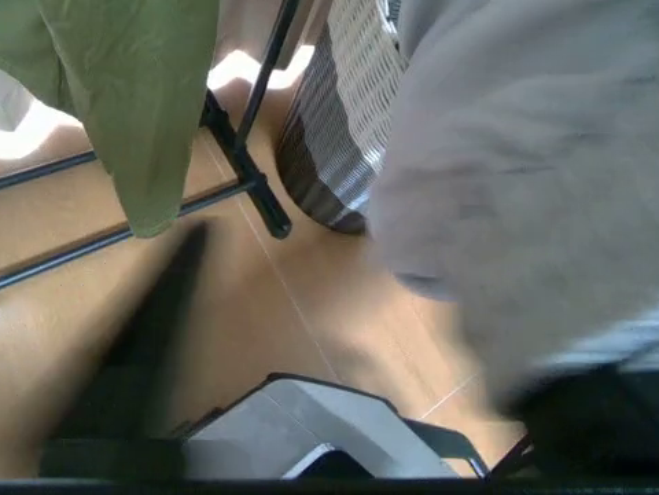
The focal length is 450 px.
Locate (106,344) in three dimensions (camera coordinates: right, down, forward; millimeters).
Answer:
(-361, 156, 707)

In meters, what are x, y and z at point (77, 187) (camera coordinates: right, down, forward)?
(-0.439, -0.105, 0.758)

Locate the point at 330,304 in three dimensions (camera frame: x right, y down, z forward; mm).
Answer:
(-1, 108, 875)

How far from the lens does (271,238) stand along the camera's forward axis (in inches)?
34.44

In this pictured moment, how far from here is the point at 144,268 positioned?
0.767 m

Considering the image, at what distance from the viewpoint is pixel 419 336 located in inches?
36.54

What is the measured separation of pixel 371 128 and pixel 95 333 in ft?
1.755

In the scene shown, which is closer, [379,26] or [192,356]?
[379,26]

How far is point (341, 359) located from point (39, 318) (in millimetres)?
512

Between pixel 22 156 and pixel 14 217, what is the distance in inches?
4.42

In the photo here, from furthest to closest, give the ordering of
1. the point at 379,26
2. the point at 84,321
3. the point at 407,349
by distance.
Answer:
the point at 407,349
the point at 84,321
the point at 379,26

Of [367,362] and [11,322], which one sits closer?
[11,322]

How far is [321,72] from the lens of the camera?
711 millimetres

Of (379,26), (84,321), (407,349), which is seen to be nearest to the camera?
(379,26)

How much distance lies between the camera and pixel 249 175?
34.67 inches

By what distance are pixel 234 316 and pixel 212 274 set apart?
8.7cm

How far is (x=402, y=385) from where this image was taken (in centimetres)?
86.5

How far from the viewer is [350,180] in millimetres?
743

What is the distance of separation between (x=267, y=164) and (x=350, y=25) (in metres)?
0.368

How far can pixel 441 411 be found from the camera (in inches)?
34.69

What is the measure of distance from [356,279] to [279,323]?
18.6cm

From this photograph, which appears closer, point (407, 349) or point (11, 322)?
point (11, 322)

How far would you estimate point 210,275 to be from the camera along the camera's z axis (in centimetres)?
80.9
